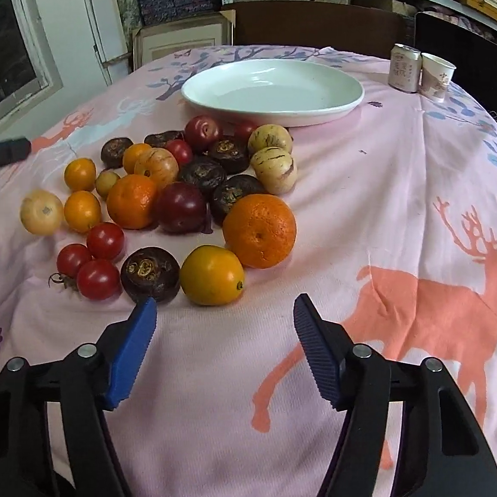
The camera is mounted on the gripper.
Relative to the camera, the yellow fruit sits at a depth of 5.7 in.
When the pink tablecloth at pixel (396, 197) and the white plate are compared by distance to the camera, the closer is the pink tablecloth.
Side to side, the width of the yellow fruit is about 1.5 in.
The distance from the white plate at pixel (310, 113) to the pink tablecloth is 4.7 in.
